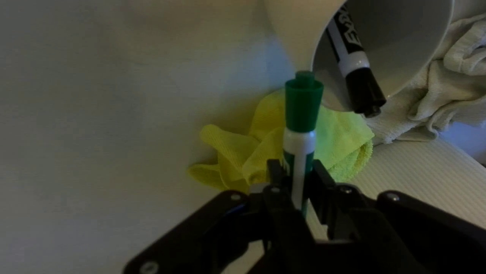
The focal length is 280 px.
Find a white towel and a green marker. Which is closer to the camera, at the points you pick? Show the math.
White towel: at (428, 98), depth: about 32.1 cm
Green marker: at (303, 109), depth: about 12.9 cm
Depths: 12.9 < 32.1
Closer to the camera: green marker
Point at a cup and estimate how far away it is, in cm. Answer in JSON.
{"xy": [398, 42], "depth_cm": 17.6}
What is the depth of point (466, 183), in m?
0.33
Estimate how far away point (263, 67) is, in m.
0.26
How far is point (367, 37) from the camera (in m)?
0.20
